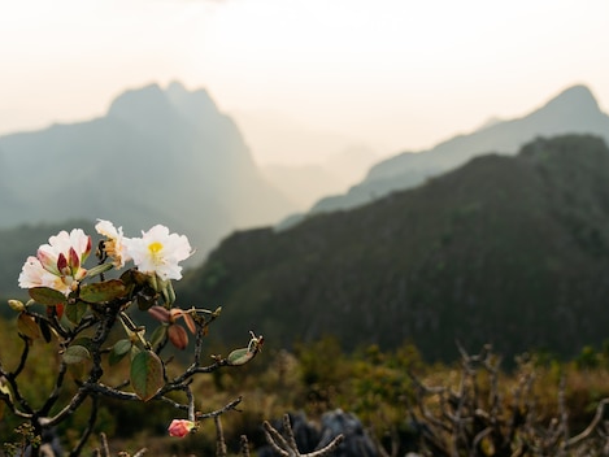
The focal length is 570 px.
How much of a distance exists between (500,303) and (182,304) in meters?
23.8

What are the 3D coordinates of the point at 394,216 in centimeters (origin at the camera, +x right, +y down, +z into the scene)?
(836, -114, 5322)

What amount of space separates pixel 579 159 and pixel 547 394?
5587cm

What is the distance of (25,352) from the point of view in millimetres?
1884

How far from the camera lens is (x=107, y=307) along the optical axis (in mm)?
1624

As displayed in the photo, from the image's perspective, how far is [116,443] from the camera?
623 cm

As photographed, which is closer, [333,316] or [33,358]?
[33,358]

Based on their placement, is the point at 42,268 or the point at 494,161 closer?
the point at 42,268

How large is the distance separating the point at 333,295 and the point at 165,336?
4598 cm

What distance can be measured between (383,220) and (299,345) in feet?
146

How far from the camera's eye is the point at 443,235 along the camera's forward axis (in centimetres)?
4753

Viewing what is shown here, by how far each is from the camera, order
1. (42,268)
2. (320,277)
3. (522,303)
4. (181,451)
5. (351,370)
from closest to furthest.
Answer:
(42,268) < (181,451) < (351,370) < (522,303) < (320,277)

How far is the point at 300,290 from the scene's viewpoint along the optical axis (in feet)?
161

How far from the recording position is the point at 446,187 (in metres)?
55.2

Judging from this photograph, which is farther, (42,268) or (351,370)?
(351,370)

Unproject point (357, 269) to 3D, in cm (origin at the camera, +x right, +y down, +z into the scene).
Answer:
(455, 349, 4873)

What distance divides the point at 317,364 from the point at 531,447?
5.85 metres

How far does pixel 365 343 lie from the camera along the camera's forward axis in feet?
136

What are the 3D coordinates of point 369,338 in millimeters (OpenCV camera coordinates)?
(4912, 8287, 43158)

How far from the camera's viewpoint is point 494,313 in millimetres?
41526

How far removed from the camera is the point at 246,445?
65.8 inches

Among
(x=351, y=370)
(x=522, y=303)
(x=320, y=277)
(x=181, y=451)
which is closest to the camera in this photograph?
(x=181, y=451)

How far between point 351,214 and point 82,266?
2180 inches
